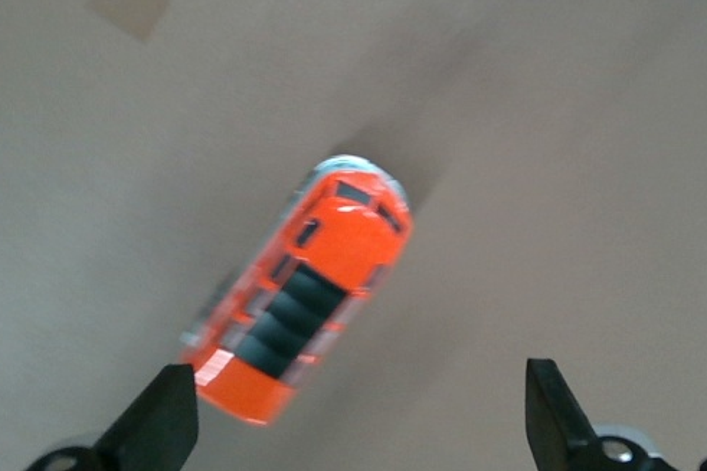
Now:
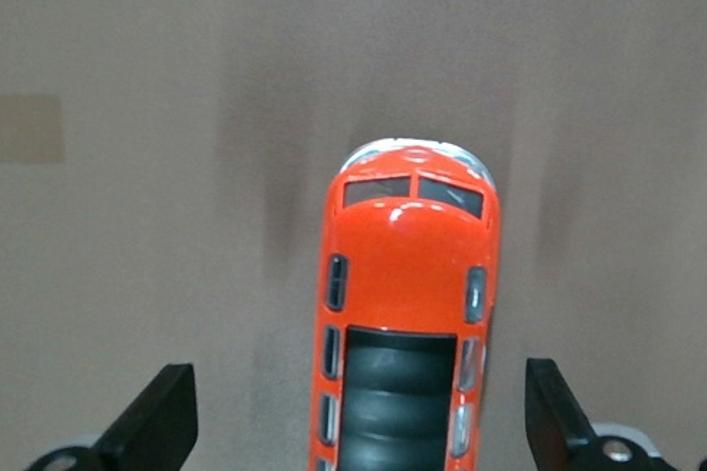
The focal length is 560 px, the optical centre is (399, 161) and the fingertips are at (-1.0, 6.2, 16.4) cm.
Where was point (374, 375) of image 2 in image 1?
[299, 291]
